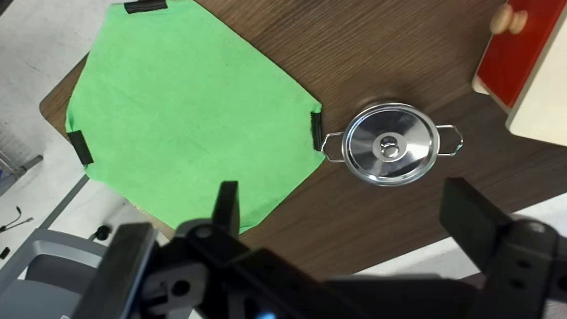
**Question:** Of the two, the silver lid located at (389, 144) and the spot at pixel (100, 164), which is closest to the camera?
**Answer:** silver lid located at (389, 144)

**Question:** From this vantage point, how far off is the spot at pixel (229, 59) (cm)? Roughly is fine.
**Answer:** 42

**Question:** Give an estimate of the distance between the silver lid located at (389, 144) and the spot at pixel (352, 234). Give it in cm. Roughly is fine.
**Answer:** 16

